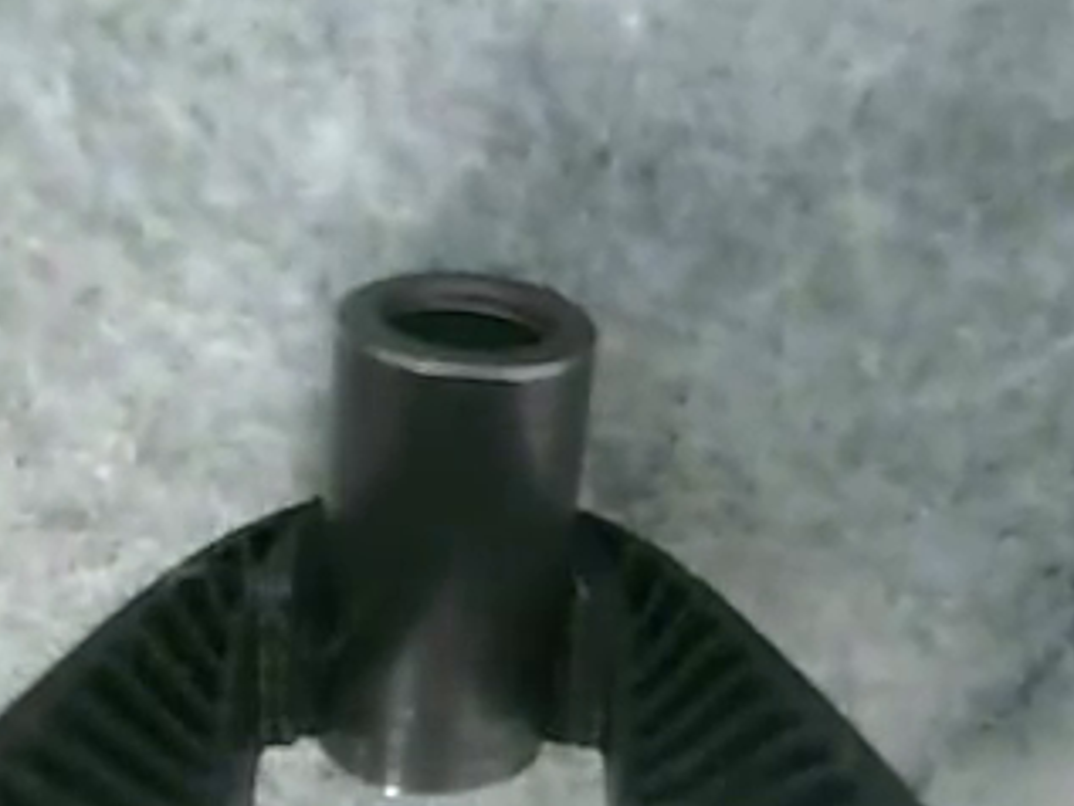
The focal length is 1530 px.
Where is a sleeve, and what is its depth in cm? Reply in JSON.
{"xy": [459, 411], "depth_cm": 9.9}
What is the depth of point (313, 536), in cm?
11.3
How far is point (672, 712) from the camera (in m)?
0.099
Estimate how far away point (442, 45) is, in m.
0.111
